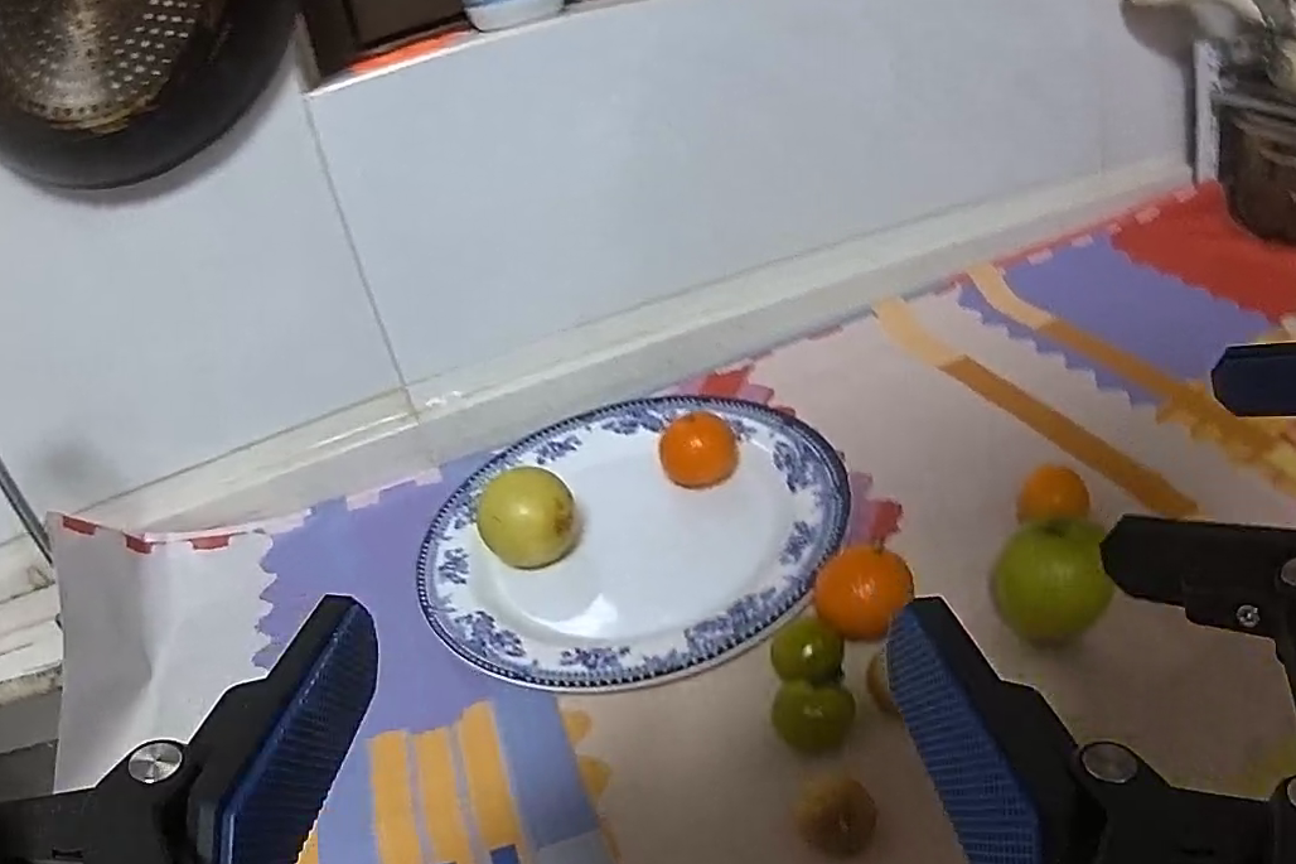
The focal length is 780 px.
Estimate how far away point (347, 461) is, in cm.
45.1
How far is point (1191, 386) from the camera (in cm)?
37.5
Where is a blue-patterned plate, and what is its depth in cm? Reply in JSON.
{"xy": [672, 577], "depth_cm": 35.1}
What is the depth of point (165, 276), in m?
0.384
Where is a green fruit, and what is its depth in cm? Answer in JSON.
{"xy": [1050, 588], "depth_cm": 24.7}
